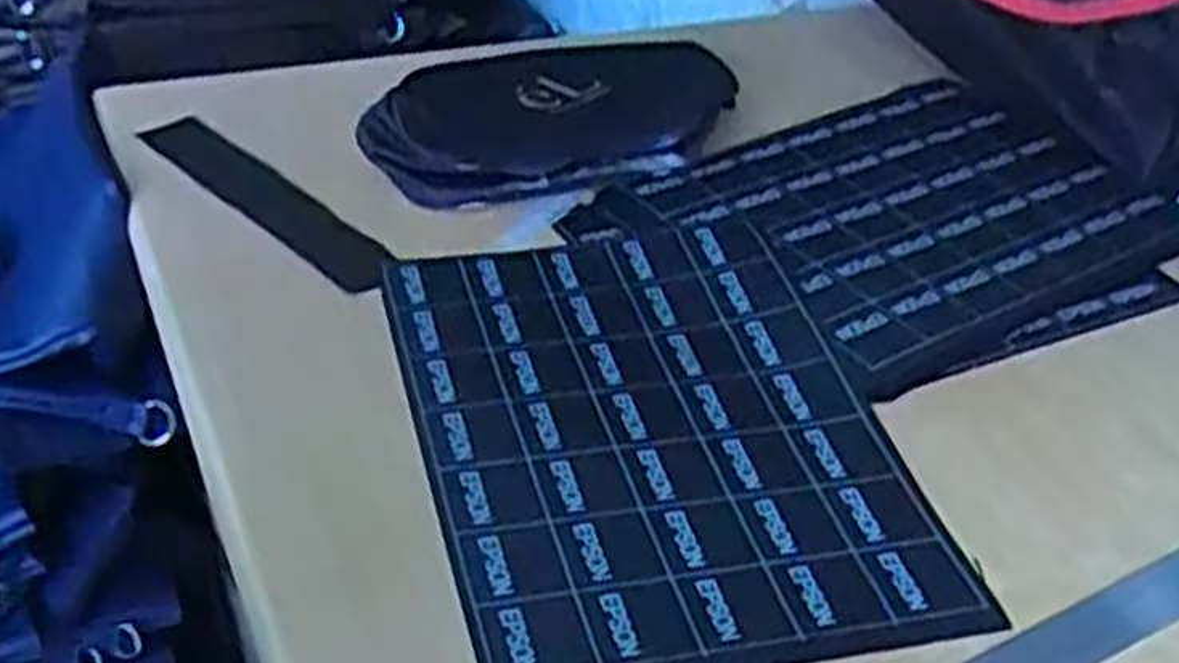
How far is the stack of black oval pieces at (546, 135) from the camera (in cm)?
75.2
